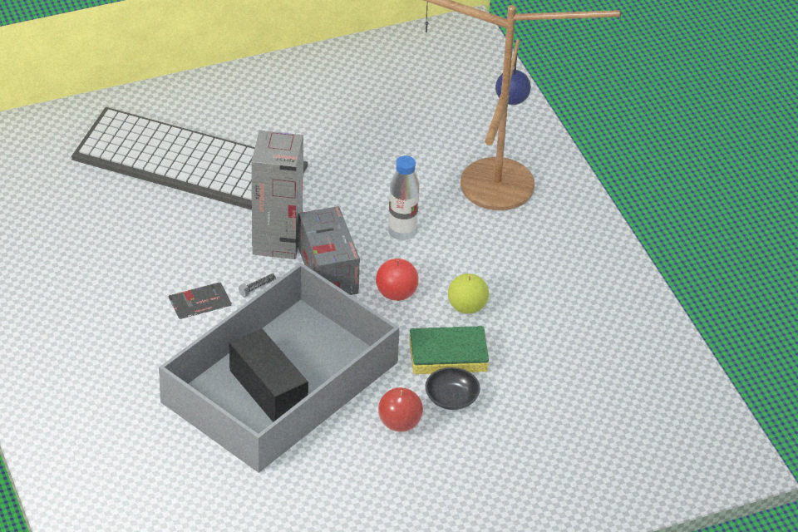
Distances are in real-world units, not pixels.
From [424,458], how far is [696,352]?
470 mm

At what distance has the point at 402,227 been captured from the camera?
12.914ft

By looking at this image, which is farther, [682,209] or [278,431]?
[682,209]

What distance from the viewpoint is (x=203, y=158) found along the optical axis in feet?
13.293

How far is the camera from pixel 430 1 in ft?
12.520

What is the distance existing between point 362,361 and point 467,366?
0.171m

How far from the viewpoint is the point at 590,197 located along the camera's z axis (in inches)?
159.11

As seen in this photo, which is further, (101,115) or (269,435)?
(101,115)

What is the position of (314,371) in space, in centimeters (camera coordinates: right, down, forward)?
(-12.6, 15.8, 374.2)

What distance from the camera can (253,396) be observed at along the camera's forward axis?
12.114 ft

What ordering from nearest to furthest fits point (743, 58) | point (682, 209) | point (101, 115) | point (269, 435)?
point (269, 435) < point (101, 115) < point (682, 209) < point (743, 58)

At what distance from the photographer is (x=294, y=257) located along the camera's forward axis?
3.912m

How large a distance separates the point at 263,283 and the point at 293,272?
0.289 ft

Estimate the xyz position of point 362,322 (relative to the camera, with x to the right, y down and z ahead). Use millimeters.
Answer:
(-55, 84, 3764)

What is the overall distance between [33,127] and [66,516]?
83.4cm

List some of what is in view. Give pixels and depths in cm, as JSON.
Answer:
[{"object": "bowl", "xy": [452, 388], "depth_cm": 372.5}, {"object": "card", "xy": [199, 300], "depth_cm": 384.4}]

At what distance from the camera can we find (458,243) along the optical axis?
3.955m

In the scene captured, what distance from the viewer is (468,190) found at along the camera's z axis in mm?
4022
